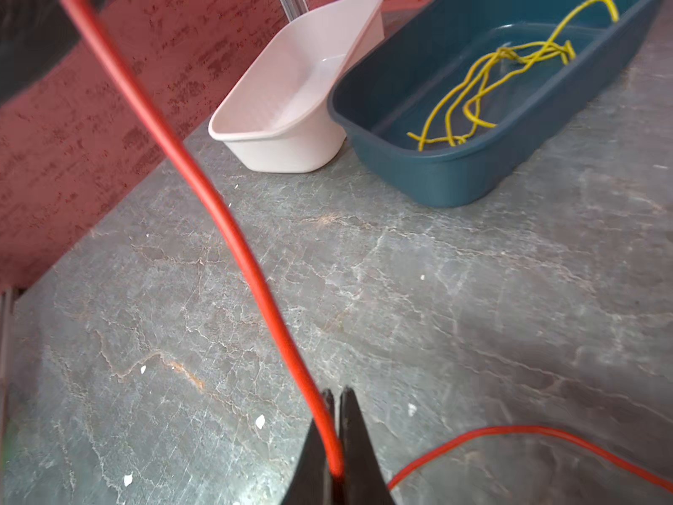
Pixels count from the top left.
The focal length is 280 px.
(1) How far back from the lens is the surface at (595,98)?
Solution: 22.4cm
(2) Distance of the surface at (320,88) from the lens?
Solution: 40.5cm
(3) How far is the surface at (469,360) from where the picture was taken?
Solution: 16.9cm
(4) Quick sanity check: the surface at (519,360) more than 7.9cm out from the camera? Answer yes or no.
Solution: Yes
